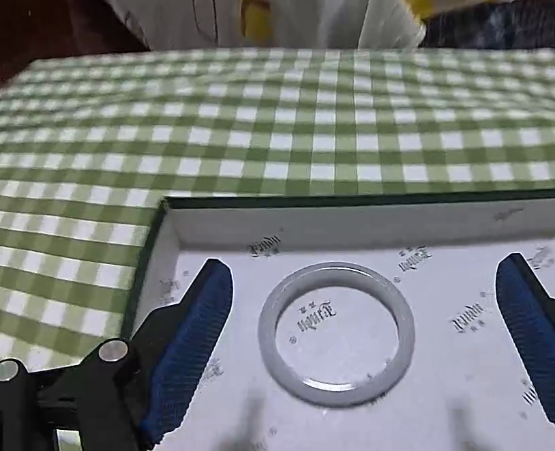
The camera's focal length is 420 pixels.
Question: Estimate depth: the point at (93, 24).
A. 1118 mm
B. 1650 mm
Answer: B.

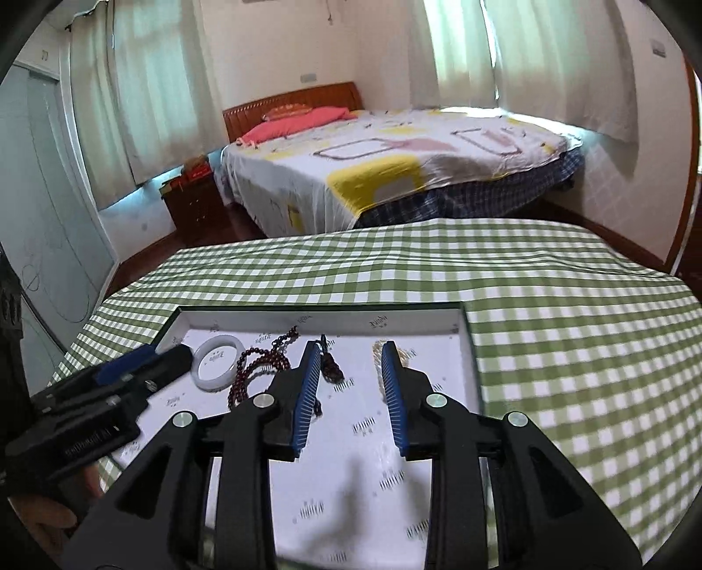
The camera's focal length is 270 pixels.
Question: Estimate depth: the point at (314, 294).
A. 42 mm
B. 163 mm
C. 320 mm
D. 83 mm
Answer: C.

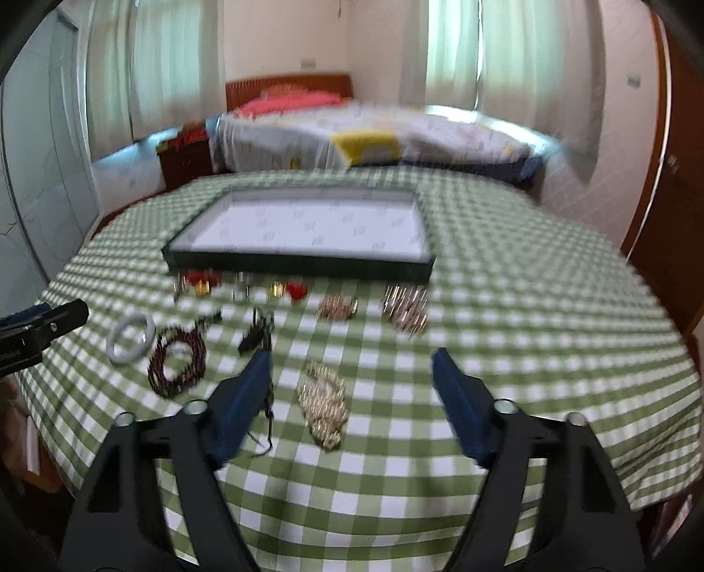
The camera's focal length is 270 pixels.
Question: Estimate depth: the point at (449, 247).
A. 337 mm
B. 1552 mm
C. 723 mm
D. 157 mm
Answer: A.

